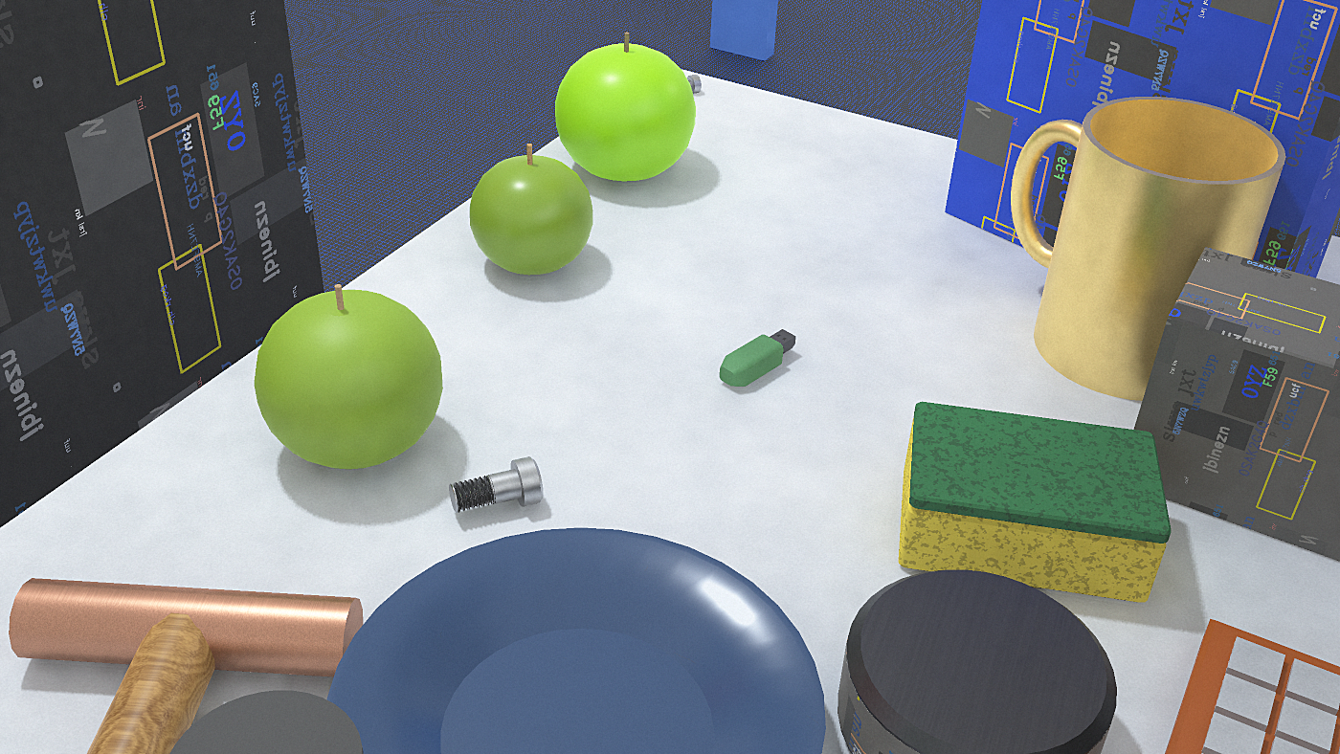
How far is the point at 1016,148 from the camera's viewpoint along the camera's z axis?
26.80 inches

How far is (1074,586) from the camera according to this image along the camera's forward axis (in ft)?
1.627

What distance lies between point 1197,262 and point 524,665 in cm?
30.7

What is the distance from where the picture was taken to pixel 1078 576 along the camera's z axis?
1.618 feet

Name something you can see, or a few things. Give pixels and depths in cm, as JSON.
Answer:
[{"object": "can", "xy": [972, 671], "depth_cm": 42.2}, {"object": "hammer", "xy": [175, 645], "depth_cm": 43.2}]

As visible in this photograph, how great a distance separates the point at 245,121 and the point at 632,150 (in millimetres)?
453

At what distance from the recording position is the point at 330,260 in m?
2.372

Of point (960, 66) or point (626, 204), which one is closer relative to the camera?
point (626, 204)

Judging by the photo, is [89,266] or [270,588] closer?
[270,588]

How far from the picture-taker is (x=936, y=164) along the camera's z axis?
30.58 inches

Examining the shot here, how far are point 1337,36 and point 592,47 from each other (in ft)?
8.987

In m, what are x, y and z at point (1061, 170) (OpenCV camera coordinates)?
(0.194, -0.102, 0.667)

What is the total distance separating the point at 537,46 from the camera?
316.8 cm

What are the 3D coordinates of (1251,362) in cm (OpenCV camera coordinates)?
(21.4, -0.5, 49.6)

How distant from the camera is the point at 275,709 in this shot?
216 mm

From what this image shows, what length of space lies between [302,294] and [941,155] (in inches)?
23.86

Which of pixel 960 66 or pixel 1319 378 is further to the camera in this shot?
pixel 960 66

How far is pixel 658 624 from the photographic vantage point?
471 mm
